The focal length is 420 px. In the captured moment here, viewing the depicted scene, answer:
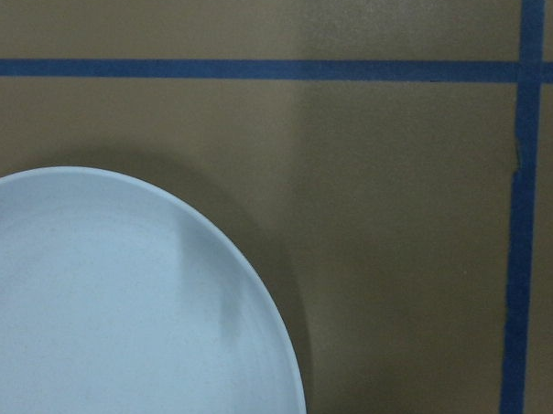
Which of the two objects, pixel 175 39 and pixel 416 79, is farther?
pixel 175 39

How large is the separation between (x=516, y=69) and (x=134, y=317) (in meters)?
0.215

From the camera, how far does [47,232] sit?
0.213 metres

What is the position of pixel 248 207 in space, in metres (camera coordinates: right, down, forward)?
(-0.014, 0.000, 0.211)

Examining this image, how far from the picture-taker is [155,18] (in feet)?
0.728

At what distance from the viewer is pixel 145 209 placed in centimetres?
19.7

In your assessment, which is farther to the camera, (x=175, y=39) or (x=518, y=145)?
(x=175, y=39)

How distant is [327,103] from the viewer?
20.6 cm

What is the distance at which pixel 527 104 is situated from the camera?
0.190m

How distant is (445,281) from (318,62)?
4.73 inches

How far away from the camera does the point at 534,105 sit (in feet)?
0.623

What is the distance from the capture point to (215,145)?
0.704 feet

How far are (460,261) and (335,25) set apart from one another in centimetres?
12.8

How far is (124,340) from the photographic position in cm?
20.9

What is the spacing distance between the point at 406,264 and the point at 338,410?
77 mm

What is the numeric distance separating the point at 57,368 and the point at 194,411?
0.245 feet

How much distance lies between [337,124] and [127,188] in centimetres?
10.3

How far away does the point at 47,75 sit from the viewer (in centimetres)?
23.1

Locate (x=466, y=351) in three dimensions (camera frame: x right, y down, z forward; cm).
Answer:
(8.6, 6.5, 19.1)

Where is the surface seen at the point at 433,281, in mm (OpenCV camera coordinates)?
(72, 34, 195)

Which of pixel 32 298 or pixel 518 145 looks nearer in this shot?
pixel 518 145
